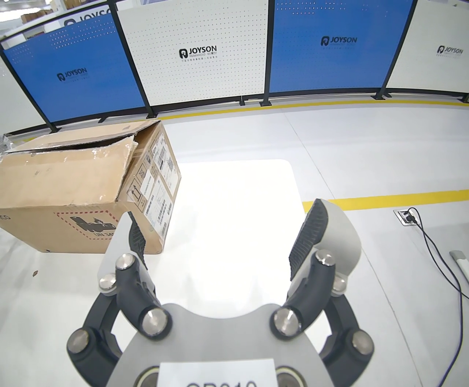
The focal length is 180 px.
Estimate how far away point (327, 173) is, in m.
1.323
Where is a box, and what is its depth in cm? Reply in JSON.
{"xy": [69, 185], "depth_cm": 26.5}
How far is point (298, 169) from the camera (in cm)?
137.4
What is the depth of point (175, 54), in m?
1.810
